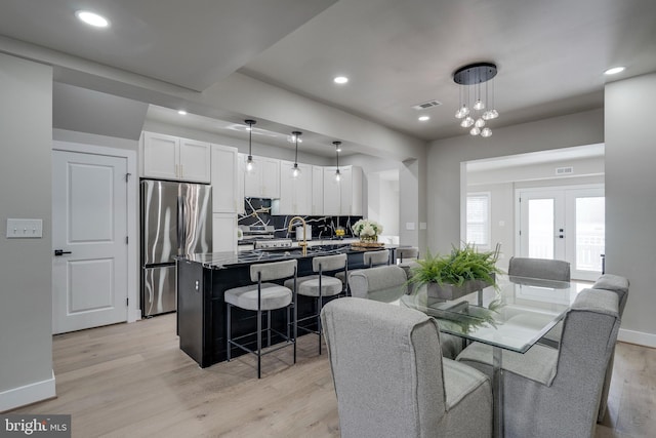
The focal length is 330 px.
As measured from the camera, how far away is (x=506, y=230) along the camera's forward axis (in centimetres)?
797

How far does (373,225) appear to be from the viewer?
4215mm

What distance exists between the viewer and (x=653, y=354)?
3.09 meters

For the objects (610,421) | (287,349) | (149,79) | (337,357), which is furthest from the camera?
(287,349)

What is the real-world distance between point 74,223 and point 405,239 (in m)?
4.66

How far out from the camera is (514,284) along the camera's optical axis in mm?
2828

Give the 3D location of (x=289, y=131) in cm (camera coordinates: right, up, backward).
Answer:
(-44, 100, -375)

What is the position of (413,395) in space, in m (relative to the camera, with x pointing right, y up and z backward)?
(0.30, -0.62, -1.15)

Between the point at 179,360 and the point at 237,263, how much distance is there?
3.56ft

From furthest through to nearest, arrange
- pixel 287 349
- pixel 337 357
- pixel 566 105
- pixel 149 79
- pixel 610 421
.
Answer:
pixel 566 105 > pixel 287 349 > pixel 149 79 > pixel 610 421 > pixel 337 357

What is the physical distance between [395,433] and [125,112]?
3.97 meters

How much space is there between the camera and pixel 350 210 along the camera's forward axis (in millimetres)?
6695

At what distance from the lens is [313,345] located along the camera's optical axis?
334cm

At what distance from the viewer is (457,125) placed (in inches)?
186

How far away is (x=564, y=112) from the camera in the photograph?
164 inches

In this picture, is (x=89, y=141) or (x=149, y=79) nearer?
(x=149, y=79)

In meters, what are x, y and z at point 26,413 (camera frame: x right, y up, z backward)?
(-1.98, -1.28, -2.13)

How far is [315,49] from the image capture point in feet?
8.79

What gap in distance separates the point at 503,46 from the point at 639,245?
247cm

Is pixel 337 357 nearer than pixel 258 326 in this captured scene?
Yes

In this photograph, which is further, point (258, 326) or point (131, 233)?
point (131, 233)

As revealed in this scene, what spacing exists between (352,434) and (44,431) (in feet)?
6.46

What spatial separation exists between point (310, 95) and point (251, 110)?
781 millimetres
